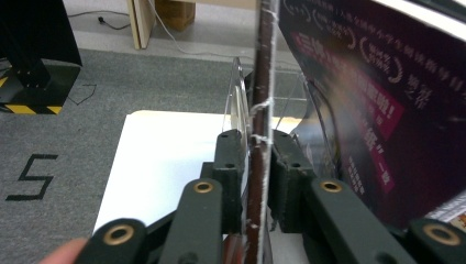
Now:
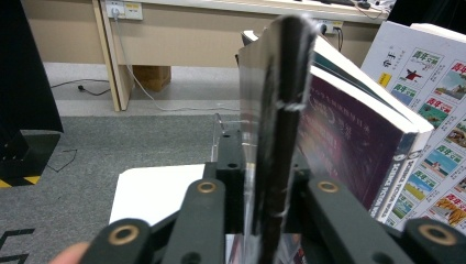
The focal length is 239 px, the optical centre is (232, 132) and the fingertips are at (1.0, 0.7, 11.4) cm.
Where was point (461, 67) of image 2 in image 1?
out of view
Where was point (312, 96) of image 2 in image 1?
[369, 40]
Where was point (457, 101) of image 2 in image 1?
out of view
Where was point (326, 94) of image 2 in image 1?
[398, 35]
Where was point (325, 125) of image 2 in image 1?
[380, 84]
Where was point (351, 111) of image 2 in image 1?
[442, 65]
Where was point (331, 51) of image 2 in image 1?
out of view
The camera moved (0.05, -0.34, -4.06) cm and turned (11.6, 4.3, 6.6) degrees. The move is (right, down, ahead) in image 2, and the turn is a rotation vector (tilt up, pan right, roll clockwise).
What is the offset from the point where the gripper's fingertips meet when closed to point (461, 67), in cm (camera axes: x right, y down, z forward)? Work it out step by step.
In image 1: out of view, so can't triangulate
Depth by eye ≈ 21.3 cm
Right of the camera = (x − centre x) × depth / focal length = (461 − 232) × 21.3 / 239 = 20.4 cm
Down from the camera = (y − centre y) × depth / focal length = (67 − 132) × 21.3 / 239 = -5.8 cm
From the fingertips = (right, down, depth) − fingertips = (20.4, -5.8, 21.3) − (1.0, 0.7, 11.4) = (19.4, -6.5, 9.9) cm
If I closed now, would that point be between the fingertips? no
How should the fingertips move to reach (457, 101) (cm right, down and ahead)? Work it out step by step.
In image 1: out of view, so can't triangulate
Depth by eye ≈ 22.1 cm
Right of the camera ≈ 21.0 cm
Down from the camera ≈ -2.9 cm
From the fingertips = (right, down, depth) − fingertips = (21.0, -2.9, 22.1) − (1.0, 0.7, 11.4) = (20.0, -3.6, 10.7) cm
If I closed now, would that point be between the fingertips? no
